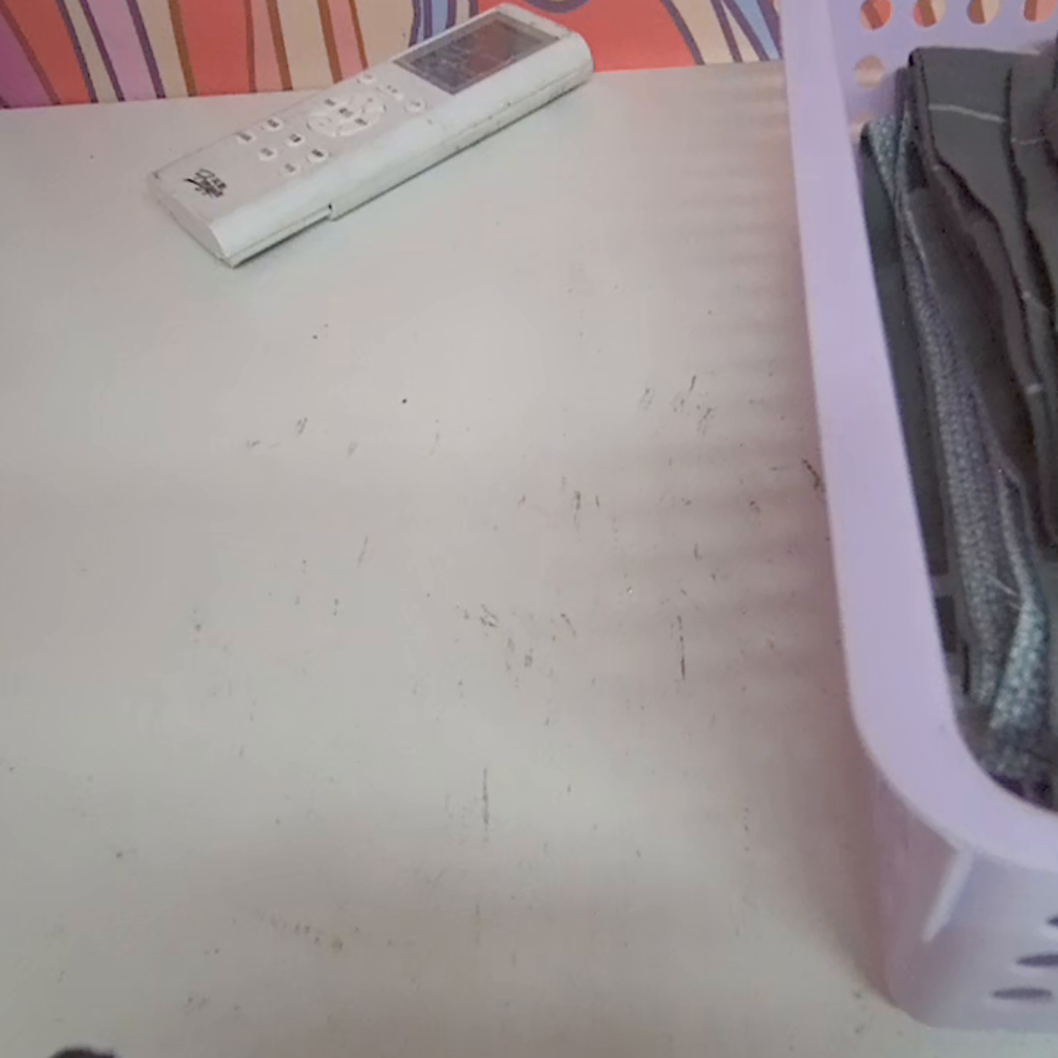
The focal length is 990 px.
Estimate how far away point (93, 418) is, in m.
0.283
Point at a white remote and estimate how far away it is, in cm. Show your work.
Pixel: (337, 147)
Edges: (184, 224), (571, 31)
Span in pixels = sqrt((571 - 184)^2 + (224 - 31)^2) = 432 px
Physical span ≈ 15.4 cm
Depth = focal length * physical span / span in pixels = 990 * 15.4 / 432 = 35.3 cm
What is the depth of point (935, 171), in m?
0.239
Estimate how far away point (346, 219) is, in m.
0.333
